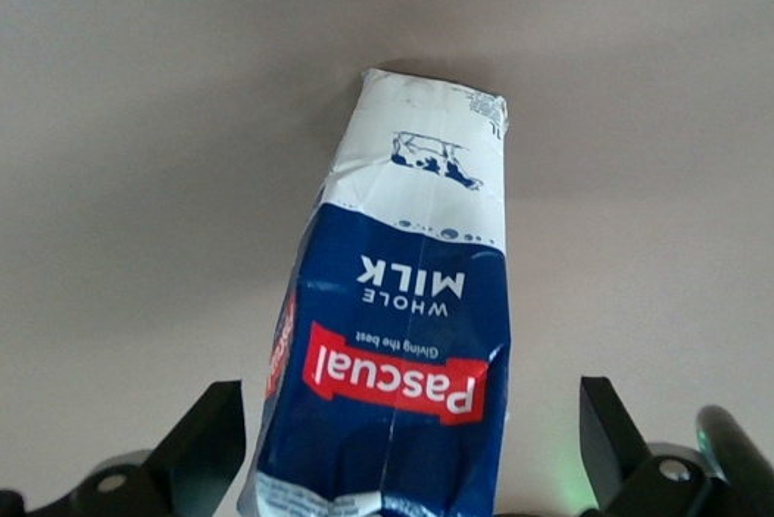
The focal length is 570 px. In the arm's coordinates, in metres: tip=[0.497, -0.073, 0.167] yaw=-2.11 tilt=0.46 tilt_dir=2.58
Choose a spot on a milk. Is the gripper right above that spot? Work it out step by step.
Milk: at (402, 326)
Where the gripper would land: (411, 388)
Offset right in the picture: about -0.004 m
Offset up in the picture: about 0.007 m
Picture right, in the arm's axes = (cos(yaw), sin(yaw)) = (cos(-2.11), sin(-2.11)) = (-0.513, -0.858)
Picture up, in the arm's axes = (-sin(yaw), cos(yaw)) = (0.858, -0.513)
Move = offset right * picture right + offset up * picture up = -0.004 * (-0.513, -0.858) + 0.007 * (0.858, -0.513) = (0.008, 0.000) m
Target = tip + move = (0.497, -0.073) + (0.008, 0.000) = (0.505, -0.073) m
Length of the move = sqrt(0.008^2 + 0.000^2) = 0.008 m
Lined up (within 0.02 m)? 0.008 < 0.02, so yes
